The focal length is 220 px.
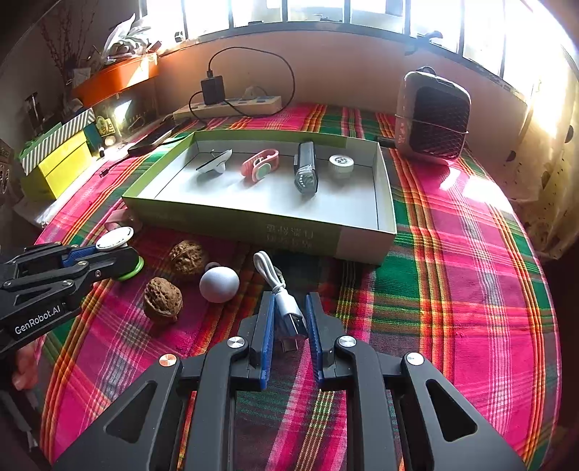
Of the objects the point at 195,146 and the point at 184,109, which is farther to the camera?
the point at 184,109

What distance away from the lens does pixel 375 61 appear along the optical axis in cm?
34.2

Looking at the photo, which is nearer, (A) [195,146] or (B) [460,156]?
(A) [195,146]

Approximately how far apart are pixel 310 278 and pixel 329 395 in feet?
0.260

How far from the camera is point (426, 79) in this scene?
184 mm

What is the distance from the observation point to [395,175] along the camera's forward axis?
24.0 centimetres

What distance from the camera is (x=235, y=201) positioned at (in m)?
0.209

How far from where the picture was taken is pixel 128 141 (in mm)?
409

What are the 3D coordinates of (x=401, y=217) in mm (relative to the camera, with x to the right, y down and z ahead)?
(109, -24, 193)

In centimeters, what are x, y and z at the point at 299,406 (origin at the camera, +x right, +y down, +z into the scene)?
(0.6, 9.0, 9.9)

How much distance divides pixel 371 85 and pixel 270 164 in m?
0.379

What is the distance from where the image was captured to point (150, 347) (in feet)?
0.388

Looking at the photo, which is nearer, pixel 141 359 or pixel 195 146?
pixel 141 359

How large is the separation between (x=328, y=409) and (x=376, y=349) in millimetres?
47

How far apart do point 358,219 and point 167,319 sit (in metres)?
0.169

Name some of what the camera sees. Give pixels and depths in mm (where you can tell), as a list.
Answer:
- tin (115, 238): 129 mm
- coiled white USB cable (280, 290)
- open green box (253, 221): 151 mm

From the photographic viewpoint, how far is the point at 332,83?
0.413 m

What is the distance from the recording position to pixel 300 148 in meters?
0.224
